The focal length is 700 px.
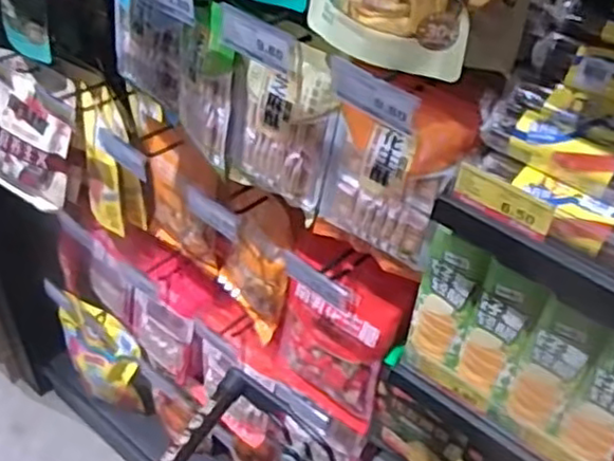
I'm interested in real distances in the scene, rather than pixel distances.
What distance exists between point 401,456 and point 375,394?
0.351 feet

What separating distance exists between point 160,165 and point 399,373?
1.793 ft

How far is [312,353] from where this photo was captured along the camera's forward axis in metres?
1.028

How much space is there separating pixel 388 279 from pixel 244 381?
226 mm

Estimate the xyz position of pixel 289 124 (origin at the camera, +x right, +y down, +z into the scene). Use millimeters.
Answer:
(-21, -124, 813)

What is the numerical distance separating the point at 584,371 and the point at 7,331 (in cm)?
154.9

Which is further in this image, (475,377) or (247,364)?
(247,364)

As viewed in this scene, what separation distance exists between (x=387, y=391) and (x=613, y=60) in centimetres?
56.1

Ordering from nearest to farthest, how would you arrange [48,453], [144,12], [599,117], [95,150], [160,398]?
[599,117]
[144,12]
[95,150]
[160,398]
[48,453]

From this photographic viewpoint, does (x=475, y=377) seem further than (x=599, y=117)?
Yes

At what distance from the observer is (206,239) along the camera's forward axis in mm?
1207

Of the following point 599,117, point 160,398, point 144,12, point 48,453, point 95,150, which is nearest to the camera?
point 599,117

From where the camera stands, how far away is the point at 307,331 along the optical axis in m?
1.020

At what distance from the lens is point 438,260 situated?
0.744m

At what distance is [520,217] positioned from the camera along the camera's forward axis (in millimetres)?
619

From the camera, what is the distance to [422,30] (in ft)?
2.072

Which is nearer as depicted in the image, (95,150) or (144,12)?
(144,12)

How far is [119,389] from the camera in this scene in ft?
5.378

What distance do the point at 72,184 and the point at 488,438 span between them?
2.922 ft

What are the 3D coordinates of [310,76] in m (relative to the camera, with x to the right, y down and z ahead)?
(0.003, -0.170, 0.768)

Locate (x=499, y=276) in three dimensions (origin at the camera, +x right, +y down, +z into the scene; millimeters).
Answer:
(191, 46, 694)

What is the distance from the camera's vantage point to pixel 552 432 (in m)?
0.754

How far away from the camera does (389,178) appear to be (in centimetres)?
75.3
